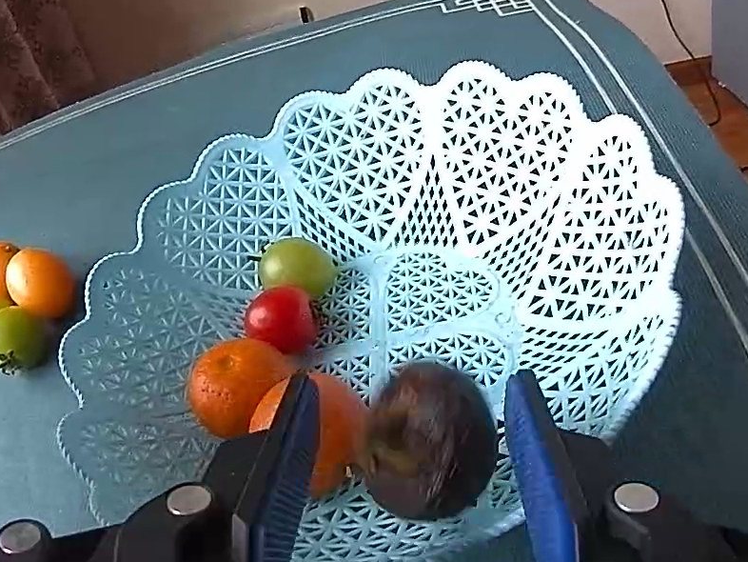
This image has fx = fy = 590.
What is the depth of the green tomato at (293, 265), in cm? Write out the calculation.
Actual size ≈ 3.3 cm
Opposite edges: (260, 257), (338, 277)
Apparent size = √((338 − 260)² + (277 − 257)²) = 81 px
Depth = focal length × actual size / apparent size = 590 × 3.3 / 81 = 24.0 cm
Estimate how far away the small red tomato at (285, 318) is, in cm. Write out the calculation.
Actual size ≈ 2.7 cm
Opposite edges: (251, 302), (316, 334)
Apparent size = √((316 − 251)² + (334 − 302)²) = 72 px
Depth = focal length × actual size / apparent size = 590 × 2.7 / 72 = 22.1 cm
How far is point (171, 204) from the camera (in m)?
0.243
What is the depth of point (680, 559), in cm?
6.1
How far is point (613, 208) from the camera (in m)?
0.187
